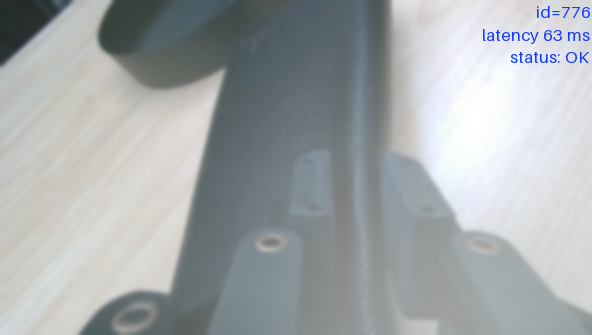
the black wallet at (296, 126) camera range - 153 mm
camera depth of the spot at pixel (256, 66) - 198 mm
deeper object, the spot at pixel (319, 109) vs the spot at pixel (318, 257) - the spot at pixel (319, 109)
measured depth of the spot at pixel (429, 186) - 84 mm
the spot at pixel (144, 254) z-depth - 186 mm
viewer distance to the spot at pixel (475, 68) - 156 mm
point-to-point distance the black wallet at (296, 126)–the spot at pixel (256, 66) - 61 mm
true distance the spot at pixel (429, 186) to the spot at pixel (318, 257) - 29 mm
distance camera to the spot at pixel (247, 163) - 161 mm
